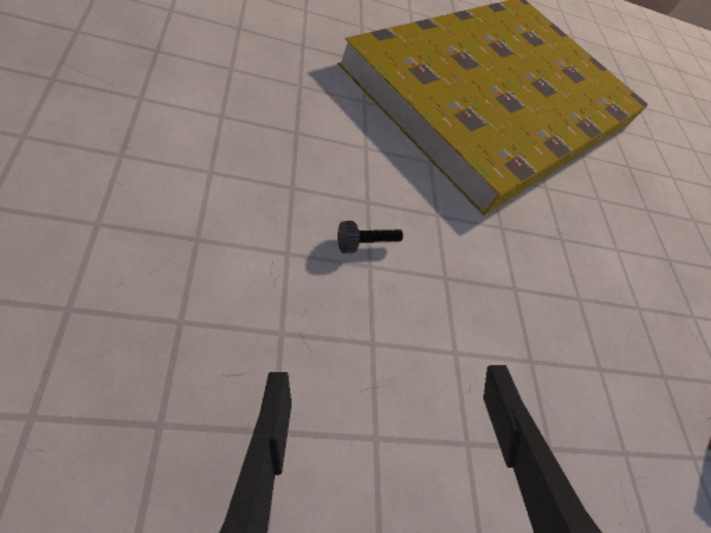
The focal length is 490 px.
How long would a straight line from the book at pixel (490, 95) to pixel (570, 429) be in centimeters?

approx. 25.7 cm

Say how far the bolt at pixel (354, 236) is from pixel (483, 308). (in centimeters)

approx. 9.4 cm

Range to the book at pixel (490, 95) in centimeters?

approx. 38.9 cm

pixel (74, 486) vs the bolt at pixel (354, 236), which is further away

the bolt at pixel (354, 236)

